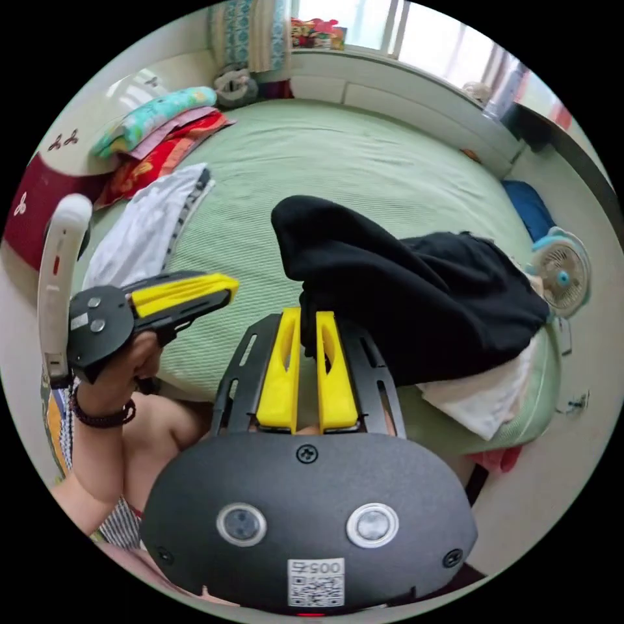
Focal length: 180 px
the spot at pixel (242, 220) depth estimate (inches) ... 13
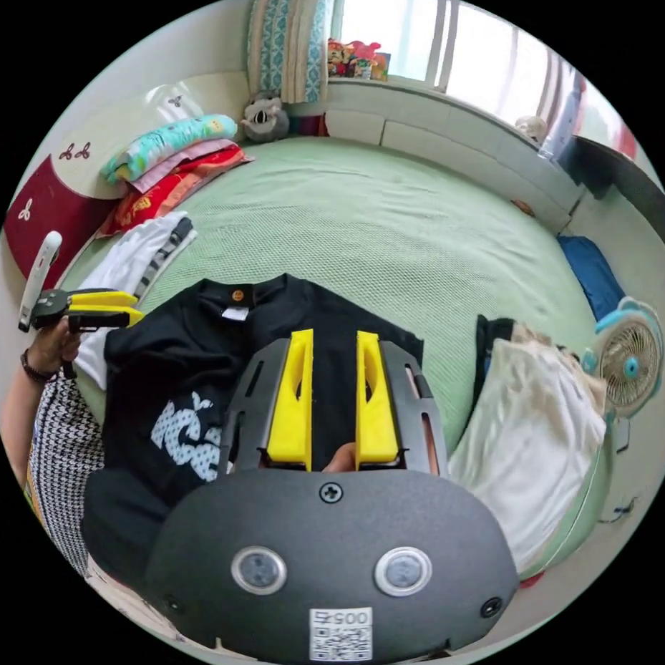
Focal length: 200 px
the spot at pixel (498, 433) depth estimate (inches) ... 5
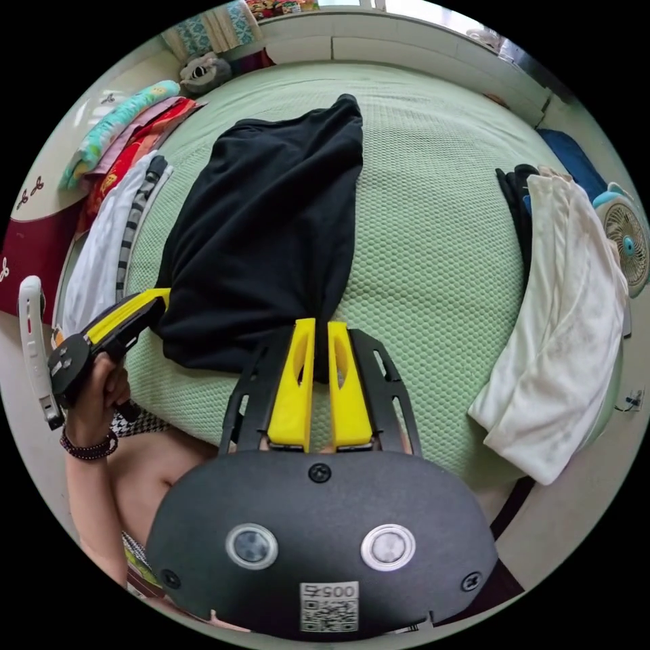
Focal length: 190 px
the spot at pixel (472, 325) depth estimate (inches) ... 6
